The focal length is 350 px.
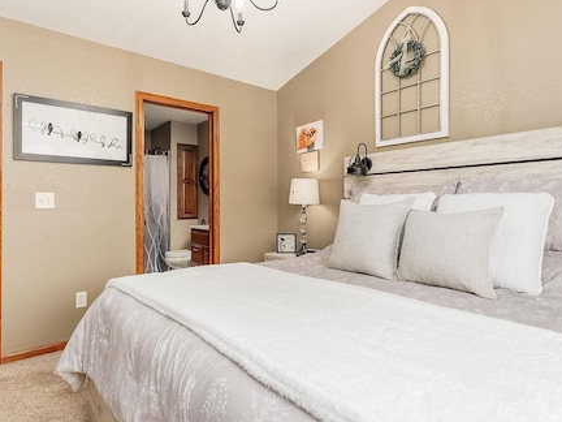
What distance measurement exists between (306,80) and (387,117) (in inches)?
43.9

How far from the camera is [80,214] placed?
274cm

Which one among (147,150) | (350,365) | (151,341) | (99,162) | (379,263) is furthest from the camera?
(147,150)

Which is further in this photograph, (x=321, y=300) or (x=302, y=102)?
(x=302, y=102)

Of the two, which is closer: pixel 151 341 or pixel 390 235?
pixel 151 341

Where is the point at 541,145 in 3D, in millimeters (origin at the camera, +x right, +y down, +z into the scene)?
(1499, -383, 2088)

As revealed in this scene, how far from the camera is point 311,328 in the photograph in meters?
0.95

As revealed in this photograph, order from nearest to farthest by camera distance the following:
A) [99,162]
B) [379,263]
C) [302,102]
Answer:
[379,263] < [99,162] < [302,102]

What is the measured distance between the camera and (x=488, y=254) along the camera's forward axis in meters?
1.44

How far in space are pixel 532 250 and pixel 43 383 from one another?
2.74m

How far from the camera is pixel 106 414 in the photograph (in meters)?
1.47

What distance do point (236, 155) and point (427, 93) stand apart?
1.89 m

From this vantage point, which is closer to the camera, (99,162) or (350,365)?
(350,365)

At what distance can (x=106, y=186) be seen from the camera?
113 inches

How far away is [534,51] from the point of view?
2176mm

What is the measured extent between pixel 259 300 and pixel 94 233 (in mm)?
2122

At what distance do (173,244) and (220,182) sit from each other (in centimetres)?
209

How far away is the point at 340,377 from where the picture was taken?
0.69m

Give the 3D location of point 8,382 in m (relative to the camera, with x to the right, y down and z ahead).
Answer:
(-1.70, 1.06, 2.16)

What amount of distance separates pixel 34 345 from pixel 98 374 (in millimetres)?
1477

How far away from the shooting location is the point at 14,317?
8.07 ft

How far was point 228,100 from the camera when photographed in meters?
3.62

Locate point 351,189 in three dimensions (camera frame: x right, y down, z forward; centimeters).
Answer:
(61, -19, 310)
